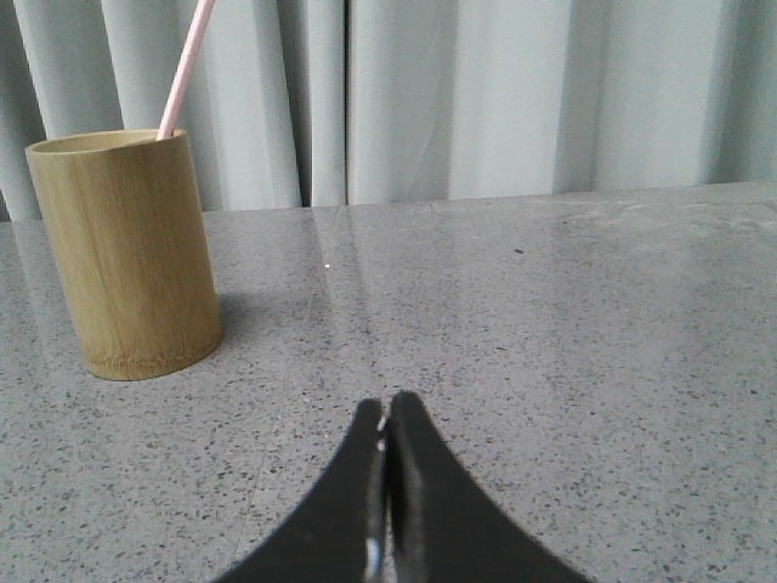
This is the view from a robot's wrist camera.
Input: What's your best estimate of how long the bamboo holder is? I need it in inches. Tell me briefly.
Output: The object referred to as the bamboo holder is roughly 5.8 inches long.
